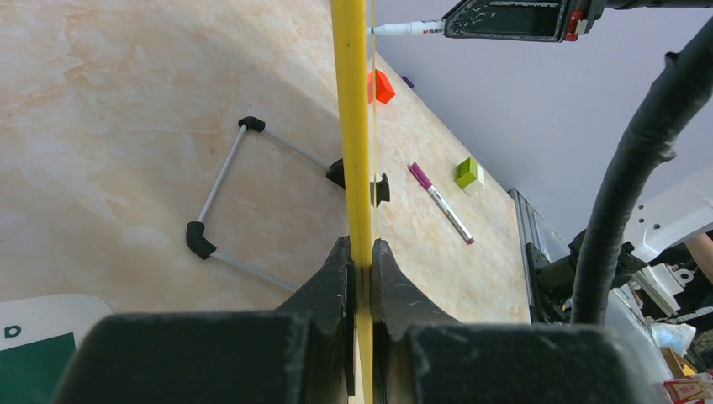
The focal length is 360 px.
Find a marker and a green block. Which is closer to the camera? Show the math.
Marker: at (414, 168), depth ≈ 52.9 cm
Green block: at (467, 172), depth ≈ 62.8 cm
Compare the depths: 52.9 < 62.8
Answer: marker
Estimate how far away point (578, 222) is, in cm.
88.0
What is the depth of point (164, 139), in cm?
26.3
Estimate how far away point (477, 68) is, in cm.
76.7
